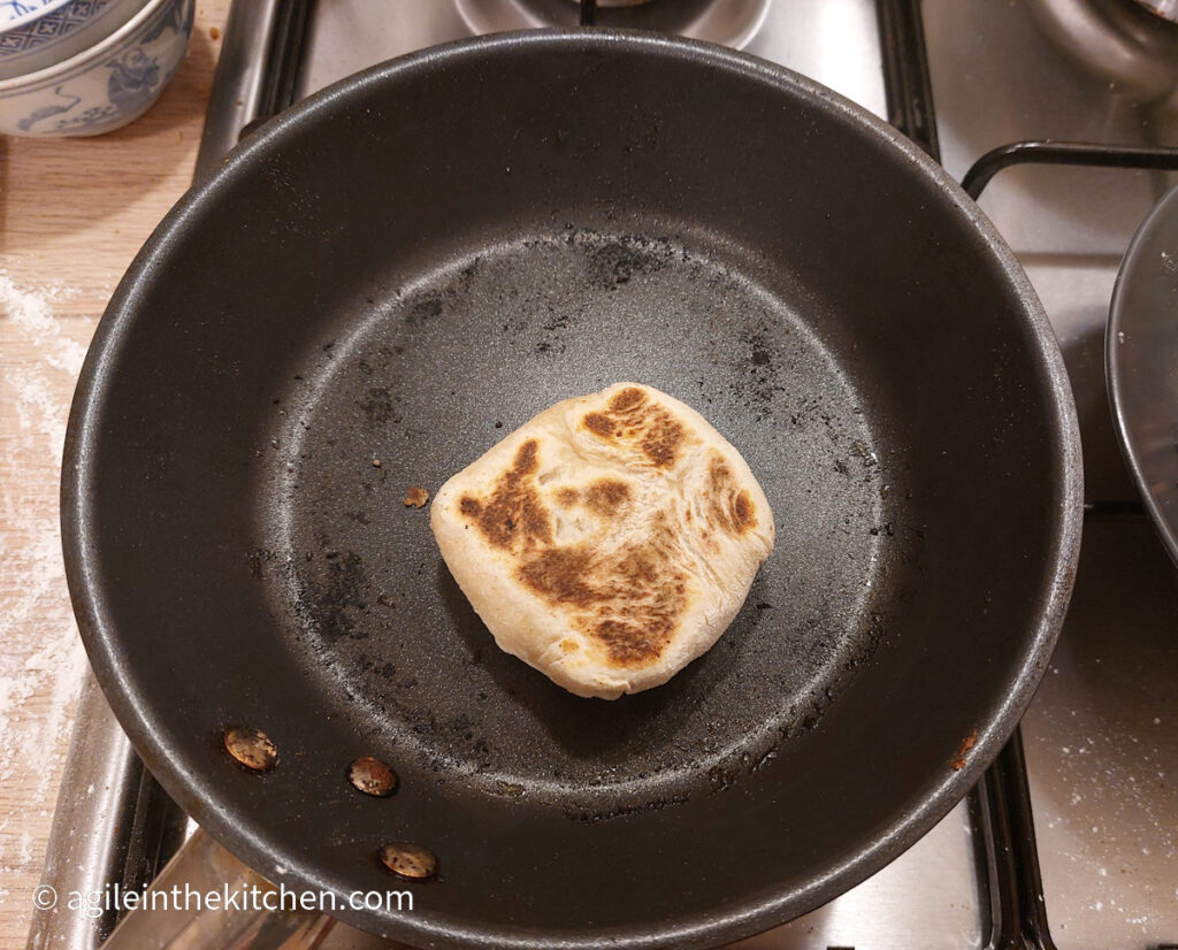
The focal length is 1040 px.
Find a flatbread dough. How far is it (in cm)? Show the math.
Pixel: (606, 538)
Edges: (446, 564), (772, 512)
Span in pixels = sqrt((772 - 446)^2 + (564 - 512)^2) = 330 px
Physical span ≈ 9.0 cm
Depth = focal length * physical span / span in pixels = 1040 * 9.0 / 330 = 28.4 cm
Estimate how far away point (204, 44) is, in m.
0.37
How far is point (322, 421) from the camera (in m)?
0.33
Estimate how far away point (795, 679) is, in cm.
30.2
